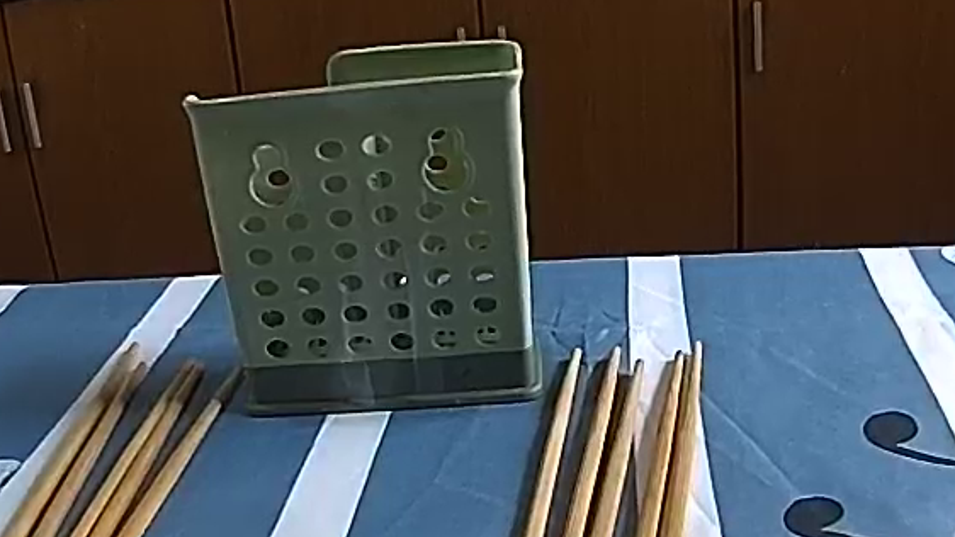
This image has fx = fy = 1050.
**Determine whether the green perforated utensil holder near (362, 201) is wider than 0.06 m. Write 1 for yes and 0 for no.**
1

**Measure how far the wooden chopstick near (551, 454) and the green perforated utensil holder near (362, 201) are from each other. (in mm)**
Roughly 120 mm

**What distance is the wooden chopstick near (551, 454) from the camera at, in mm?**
Roughly 386 mm

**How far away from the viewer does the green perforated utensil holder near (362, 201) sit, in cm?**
Roughly 40.1 cm

